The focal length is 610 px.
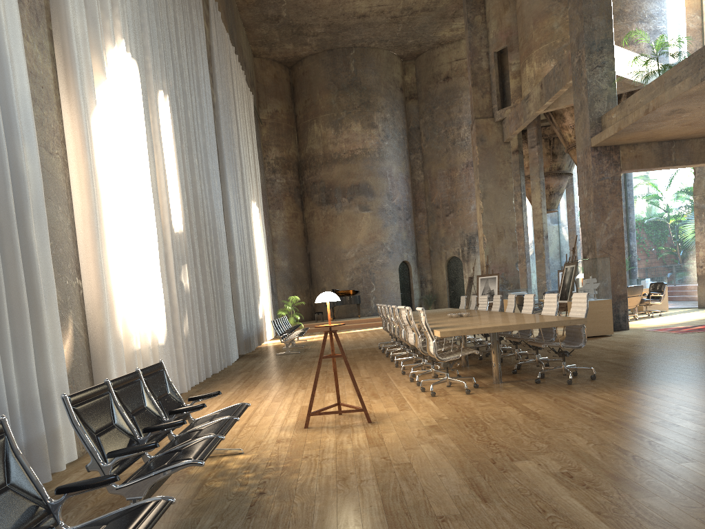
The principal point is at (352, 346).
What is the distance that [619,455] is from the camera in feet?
13.2

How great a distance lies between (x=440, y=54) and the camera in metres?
25.8

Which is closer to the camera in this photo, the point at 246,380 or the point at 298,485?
the point at 298,485

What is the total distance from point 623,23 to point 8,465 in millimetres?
17163

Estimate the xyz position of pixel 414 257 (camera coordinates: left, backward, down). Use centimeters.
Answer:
(-277, -2720, -397)

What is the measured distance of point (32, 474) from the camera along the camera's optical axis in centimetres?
259

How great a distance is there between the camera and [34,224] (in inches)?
183

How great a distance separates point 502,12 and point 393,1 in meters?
4.93

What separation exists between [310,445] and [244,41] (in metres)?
21.4

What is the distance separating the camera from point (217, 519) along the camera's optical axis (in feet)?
11.5

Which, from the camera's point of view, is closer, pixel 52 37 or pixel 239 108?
pixel 52 37

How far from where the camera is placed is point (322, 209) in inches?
1033

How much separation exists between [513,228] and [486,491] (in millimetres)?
17201

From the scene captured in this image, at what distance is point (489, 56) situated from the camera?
1909 centimetres

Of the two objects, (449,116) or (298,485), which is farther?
(449,116)

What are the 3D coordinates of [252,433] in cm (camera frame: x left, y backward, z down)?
(96, -578, 83)

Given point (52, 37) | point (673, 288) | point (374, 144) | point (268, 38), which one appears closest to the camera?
point (52, 37)

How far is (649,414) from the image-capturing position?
5.12 m

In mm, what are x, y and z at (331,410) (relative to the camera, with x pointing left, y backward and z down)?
(230, -6639, 700)

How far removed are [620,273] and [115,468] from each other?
1191cm

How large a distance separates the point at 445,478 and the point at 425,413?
83.5 inches

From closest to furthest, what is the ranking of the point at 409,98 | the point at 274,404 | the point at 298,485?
the point at 298,485 < the point at 274,404 < the point at 409,98

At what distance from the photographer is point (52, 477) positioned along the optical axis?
15.7 feet
